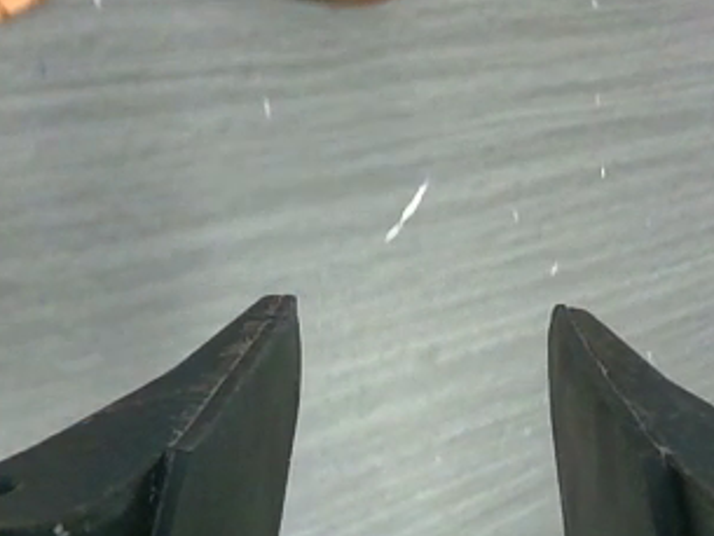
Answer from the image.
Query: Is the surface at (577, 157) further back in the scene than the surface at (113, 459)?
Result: yes
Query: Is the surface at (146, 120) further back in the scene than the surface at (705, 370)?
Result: no
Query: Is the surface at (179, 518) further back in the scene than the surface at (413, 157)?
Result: no
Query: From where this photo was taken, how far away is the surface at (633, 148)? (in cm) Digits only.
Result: 33.6
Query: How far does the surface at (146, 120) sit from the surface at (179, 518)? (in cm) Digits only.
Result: 19.5
